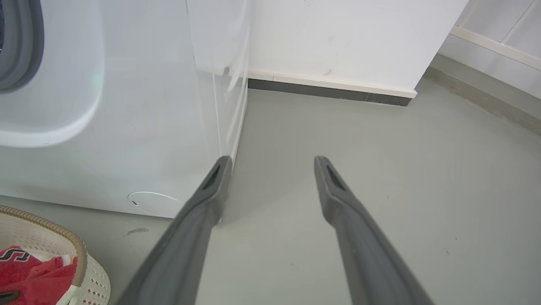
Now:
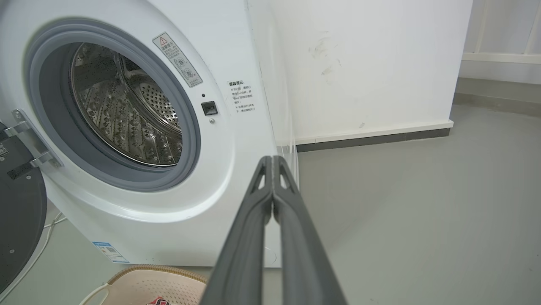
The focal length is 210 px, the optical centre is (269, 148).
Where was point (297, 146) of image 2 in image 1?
[249, 81]
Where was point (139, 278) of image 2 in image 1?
out of view
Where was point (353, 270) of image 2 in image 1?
[278, 232]
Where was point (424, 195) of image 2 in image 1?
[369, 163]
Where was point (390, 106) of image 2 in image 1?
[364, 57]
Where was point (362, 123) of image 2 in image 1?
[328, 69]
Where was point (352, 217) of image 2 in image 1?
[291, 173]
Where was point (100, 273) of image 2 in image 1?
out of view
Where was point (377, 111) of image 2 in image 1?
[348, 59]
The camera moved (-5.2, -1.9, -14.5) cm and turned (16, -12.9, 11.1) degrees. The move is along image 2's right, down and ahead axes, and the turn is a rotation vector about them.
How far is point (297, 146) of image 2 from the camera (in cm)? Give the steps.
Match in image 1: (249, 81)
Lens distortion: small
Without the rotation = (249, 81) rotated by (-16, 12.9, -11.1) degrees = (290, 142)
Shift in x = 290 - 297 = -7 px, too small to triangulate
Estimated depth ≈ 103.7 cm
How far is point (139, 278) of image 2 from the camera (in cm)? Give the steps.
Match in image 1: out of view, so can't triangulate
Estimated depth ≈ 50.1 cm
